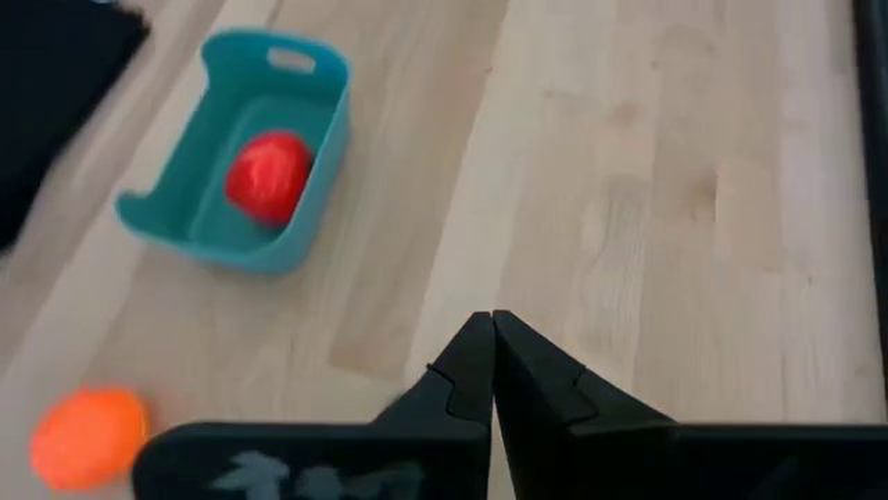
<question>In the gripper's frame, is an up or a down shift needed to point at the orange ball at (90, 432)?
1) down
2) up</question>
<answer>1) down</answer>
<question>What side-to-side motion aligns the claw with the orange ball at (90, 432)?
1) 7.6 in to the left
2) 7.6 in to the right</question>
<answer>1) 7.6 in to the left</answer>
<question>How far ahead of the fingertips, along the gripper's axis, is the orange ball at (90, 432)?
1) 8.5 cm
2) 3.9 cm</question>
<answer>1) 8.5 cm</answer>
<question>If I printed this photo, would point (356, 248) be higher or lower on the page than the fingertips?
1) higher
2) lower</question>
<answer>1) higher</answer>
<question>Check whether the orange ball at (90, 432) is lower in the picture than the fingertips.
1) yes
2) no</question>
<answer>1) yes</answer>
